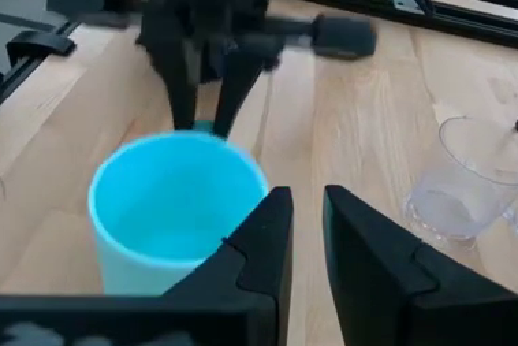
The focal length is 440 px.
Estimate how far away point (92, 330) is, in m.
0.035
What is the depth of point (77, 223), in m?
0.305
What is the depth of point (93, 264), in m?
0.285
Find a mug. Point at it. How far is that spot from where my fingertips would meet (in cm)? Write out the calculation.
Where the fingertips would meet: pixel (305, 203), depth: about 10.9 cm
Mug: pixel (466, 201), depth: about 31.8 cm
Ahead = object depth - fingertip depth = 31.8 - 10.9 = 20.9 cm
Right of the fingertips: about 13.7 cm
Down from the fingertips: about 3.5 cm
Distance = sqrt(ahead^2 + right^2 + down^2) = sqrt(20.9^2 + 13.7^2 + 3.5^2) = 25.2 cm
